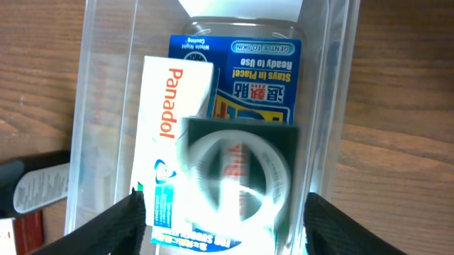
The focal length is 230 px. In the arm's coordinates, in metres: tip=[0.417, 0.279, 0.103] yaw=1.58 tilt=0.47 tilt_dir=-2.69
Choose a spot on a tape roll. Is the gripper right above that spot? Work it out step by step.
Tape roll: pixel (203, 149)
Spot straight below the gripper: (242, 181)
Error right in the picture ≈ -0.025 m
Error up in the picture ≈ 0.020 m
Picture right, in the arm's axes = (cos(yaw), sin(yaw)) = (cos(1.58), sin(1.58)) = (-0.009, 1.000)
Picture up, in the arm's axes = (-sin(yaw), cos(yaw)) = (-1.000, -0.009)
Move = error right × picture right + error up × picture up = -0.025 × (-0.009, 1.000) + 0.020 × (-1.000, -0.009) = (-0.020, -0.025) m
Goal = tip + move = (0.417, 0.279) + (-0.020, -0.025) = (0.397, 0.254) m
Distance to move = √((-0.020)² + (-0.025)²) = 0.032 m
Lined up (within 0.02 m)? 0.032 ≥ 0.02, so no
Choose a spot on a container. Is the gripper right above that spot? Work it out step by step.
Container: pixel (130, 25)
Spot straight below the gripper: (242, 181)
Error right in the picture ≈ -0.068 m
Error up in the picture ≈ 0.098 m
Picture right, in the arm's axes = (cos(yaw), sin(yaw)) = (cos(1.58), sin(1.58)) = (-0.009, 1.000)
Picture up, in the arm's axes = (-sin(yaw), cos(yaw)) = (-1.000, -0.009)
Move = error right × picture right + error up × picture up = -0.068 × (-0.009, 1.000) + 0.098 × (-1.000, -0.009) = (-0.097, -0.069) m
Goal = tip + move = (0.417, 0.279) + (-0.097, -0.069) = (0.320, 0.210) m
Distance to move = √((-0.097)² + (-0.069)²) = 0.119 m
Lined up (within 0.02 m)? 0.119 ≥ 0.02, so no
